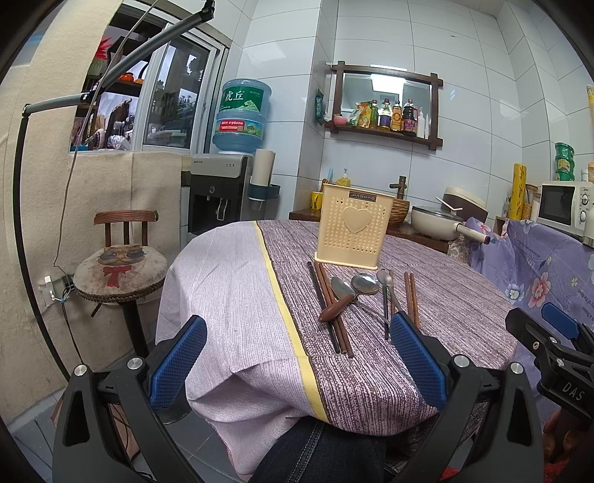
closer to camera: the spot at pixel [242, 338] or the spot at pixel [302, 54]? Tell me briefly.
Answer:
Looks like the spot at pixel [242, 338].
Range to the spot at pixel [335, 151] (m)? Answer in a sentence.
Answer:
I'd estimate 1.382 m.
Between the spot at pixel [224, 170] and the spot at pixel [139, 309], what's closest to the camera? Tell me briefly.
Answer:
The spot at pixel [139, 309], by the look of it.
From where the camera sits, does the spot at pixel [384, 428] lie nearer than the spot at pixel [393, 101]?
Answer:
yes
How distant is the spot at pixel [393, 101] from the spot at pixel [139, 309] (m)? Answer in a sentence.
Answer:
It's about 1.759 m.
